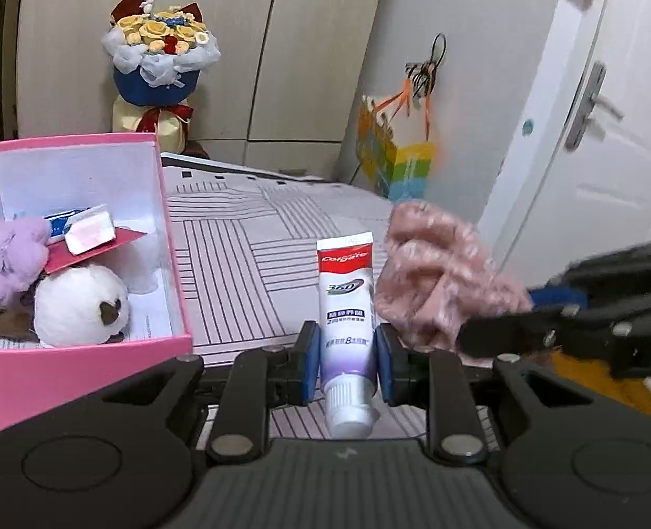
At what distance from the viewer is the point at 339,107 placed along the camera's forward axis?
4.049ft

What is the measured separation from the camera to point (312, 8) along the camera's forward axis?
38.35 inches

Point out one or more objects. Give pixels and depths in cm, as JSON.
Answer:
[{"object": "flower bouquet", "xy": [158, 52], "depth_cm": 65.4}, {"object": "pink box", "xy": [51, 377], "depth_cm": 16.3}, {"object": "purple plush", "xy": [12, 257], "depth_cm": 24.1}, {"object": "white plush", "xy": [81, 305], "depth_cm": 24.2}, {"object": "small tube", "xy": [347, 309], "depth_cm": 14.5}, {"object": "colourful bag", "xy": [403, 162], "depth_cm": 88.7}]

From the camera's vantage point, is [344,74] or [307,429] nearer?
[307,429]

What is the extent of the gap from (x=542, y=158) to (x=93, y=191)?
0.855 m

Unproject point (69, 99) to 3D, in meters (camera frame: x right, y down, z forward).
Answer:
(-0.693, -0.426, 0.816)

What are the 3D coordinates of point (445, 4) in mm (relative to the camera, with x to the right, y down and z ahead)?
(312, -681, 834)

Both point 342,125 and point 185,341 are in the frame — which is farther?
point 342,125

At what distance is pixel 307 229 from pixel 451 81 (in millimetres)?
617

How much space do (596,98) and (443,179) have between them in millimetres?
432

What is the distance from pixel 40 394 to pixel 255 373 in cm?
16.7

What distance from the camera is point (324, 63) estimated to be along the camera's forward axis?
43.62 inches

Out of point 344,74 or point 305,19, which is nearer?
point 305,19

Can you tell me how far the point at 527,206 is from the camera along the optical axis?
2.747ft

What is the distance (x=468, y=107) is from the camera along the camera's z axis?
81.3cm

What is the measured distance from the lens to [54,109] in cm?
80.7

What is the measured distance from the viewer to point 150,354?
18.3cm

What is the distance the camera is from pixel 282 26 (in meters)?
0.975
